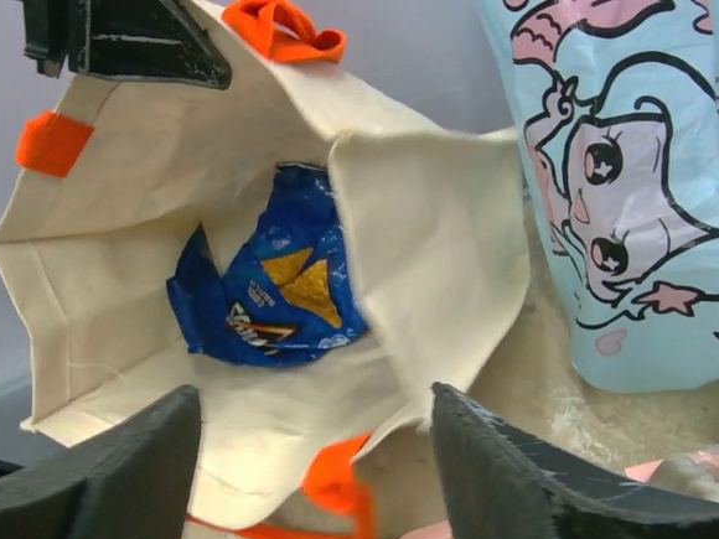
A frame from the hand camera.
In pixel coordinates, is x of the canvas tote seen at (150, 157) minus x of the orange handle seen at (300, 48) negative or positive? negative
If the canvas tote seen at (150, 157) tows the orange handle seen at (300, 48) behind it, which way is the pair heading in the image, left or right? left
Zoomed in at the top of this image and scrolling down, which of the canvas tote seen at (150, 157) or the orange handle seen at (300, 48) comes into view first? the orange handle
